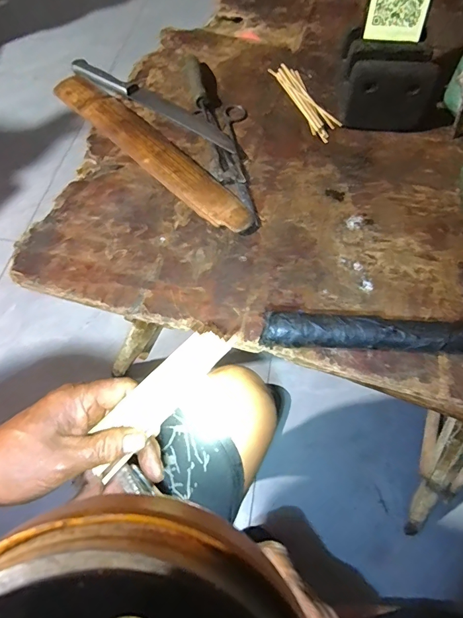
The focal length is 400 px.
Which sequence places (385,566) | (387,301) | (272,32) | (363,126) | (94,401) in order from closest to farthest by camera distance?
(94,401) → (387,301) → (363,126) → (272,32) → (385,566)

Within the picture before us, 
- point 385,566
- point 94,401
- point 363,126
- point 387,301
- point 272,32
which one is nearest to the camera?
point 94,401

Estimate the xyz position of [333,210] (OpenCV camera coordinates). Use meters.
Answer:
(0.120, -0.117, 0.469)

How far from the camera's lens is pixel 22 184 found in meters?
1.357

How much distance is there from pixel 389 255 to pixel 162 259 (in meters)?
0.250

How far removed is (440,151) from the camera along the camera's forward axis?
20.37 inches

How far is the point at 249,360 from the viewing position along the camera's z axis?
1.021 m

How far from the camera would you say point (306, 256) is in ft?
1.442

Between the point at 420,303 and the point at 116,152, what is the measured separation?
0.407 meters

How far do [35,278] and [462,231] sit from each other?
18.82 inches

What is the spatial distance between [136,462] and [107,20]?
2.064 m

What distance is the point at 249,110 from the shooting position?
0.554 m

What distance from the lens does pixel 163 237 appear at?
0.443 meters

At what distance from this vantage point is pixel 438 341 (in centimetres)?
36.0

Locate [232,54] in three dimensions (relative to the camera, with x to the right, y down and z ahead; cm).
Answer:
(0.2, -39.5, 61.6)

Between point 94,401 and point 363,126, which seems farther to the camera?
point 363,126

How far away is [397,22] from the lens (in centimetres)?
50.1

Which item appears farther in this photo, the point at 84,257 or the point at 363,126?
the point at 363,126

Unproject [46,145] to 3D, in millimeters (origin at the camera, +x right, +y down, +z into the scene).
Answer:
(-655, -577, 1406)

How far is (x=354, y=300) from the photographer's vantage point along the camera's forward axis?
412mm

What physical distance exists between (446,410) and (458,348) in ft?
0.640

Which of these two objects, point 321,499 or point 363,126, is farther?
point 321,499

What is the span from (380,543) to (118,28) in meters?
2.156
